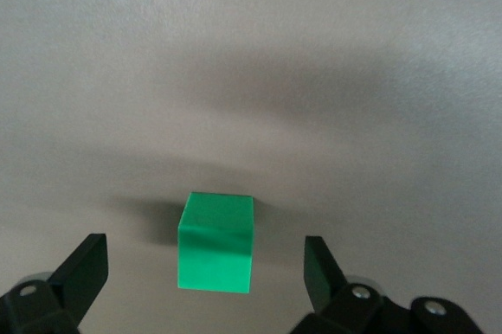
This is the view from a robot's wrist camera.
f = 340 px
What does the green cube @ (216,240) measure across?
3.4 centimeters
